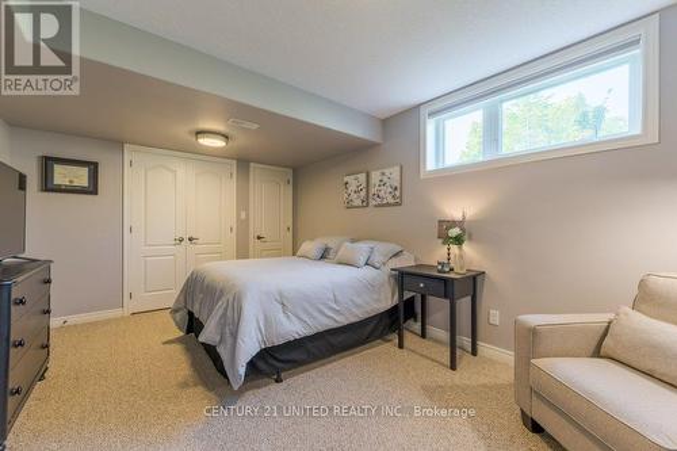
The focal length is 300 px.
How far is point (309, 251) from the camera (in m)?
3.60
